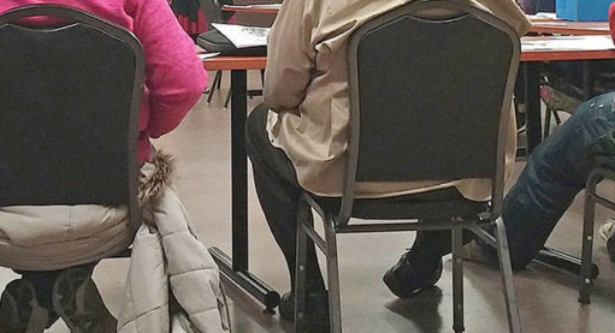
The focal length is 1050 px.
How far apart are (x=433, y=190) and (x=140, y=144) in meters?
0.65

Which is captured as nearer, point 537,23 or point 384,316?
point 384,316

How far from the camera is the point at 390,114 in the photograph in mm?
2198

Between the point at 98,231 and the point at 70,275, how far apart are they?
0.67 ft

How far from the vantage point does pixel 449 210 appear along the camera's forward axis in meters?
2.32

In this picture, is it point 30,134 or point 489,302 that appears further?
point 489,302

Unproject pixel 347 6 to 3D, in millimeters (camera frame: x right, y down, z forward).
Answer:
(81, -331, 2168)

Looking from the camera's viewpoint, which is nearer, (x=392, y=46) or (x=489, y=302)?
(x=392, y=46)

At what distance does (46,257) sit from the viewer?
1.99m

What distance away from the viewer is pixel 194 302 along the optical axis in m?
1.99

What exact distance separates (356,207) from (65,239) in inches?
25.7

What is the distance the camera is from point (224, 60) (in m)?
2.56

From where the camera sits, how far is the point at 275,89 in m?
2.32

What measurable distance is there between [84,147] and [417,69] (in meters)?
0.70

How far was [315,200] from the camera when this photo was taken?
236cm

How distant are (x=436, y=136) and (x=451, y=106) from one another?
0.07 meters

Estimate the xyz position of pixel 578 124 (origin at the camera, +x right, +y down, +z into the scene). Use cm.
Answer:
(72, -11, 288)

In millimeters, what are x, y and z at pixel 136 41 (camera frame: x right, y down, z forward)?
(-315, -231, 1908)

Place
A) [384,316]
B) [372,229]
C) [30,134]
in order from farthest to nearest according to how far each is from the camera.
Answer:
[384,316] → [372,229] → [30,134]

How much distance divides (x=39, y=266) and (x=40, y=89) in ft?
1.18

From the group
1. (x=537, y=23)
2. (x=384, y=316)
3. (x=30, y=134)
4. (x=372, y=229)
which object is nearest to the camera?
(x=30, y=134)

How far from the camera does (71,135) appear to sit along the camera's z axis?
6.35 ft

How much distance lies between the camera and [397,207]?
2295 millimetres
